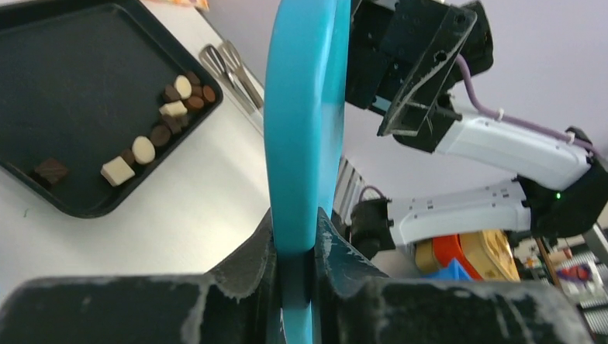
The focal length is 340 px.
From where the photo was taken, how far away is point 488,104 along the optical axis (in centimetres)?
70.8

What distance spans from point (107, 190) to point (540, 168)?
0.523 meters

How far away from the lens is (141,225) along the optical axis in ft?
1.295

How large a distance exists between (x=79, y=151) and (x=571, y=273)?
9.955ft

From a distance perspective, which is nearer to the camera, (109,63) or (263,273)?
(263,273)

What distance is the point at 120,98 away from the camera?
0.450 m

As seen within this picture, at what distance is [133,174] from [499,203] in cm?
49.0

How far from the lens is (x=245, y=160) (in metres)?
0.583

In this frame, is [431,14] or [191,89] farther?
[191,89]

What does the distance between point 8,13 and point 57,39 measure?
0.053 m

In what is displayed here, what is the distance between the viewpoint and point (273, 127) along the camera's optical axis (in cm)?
7.7

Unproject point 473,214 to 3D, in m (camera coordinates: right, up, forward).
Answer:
(0.246, -0.061, 0.487)

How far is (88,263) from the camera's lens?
335 millimetres

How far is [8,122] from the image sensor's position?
338 mm

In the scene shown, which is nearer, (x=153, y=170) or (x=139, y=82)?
(x=153, y=170)

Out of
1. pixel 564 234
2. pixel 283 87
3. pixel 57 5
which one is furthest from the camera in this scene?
pixel 564 234

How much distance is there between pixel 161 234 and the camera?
1.339 feet

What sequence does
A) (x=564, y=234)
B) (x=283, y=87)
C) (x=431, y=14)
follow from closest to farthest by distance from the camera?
(x=283, y=87) → (x=431, y=14) → (x=564, y=234)

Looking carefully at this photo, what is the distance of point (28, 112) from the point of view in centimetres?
35.6

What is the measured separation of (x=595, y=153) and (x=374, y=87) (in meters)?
0.332

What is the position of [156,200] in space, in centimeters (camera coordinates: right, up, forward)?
(-18.8, -3.6, 42.4)

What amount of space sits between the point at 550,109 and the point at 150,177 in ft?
2.486

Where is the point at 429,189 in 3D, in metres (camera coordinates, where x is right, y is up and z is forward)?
(0.320, -0.044, 0.859)
